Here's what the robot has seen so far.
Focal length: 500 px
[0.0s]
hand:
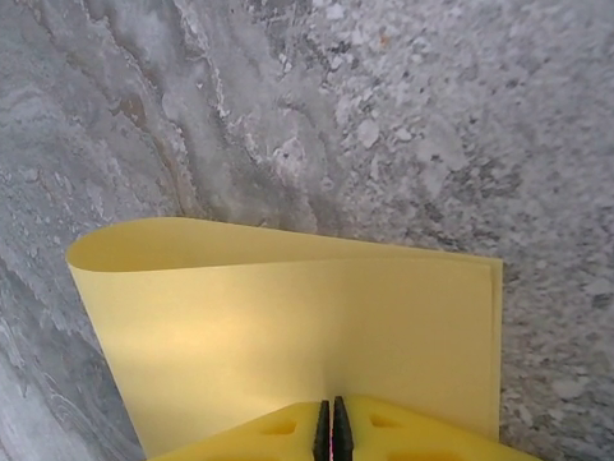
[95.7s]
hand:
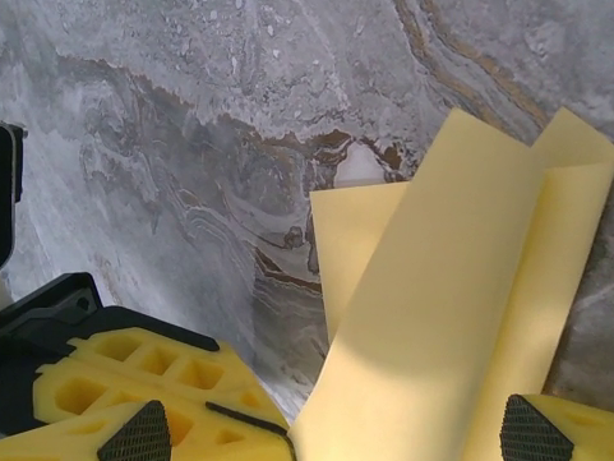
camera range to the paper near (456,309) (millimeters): 97
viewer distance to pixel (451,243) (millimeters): 101
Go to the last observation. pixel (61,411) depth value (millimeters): 114
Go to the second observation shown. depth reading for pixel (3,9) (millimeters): 378
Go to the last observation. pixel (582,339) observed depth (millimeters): 89
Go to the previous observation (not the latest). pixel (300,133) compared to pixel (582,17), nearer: pixel (582,17)
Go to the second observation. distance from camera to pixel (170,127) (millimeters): 201
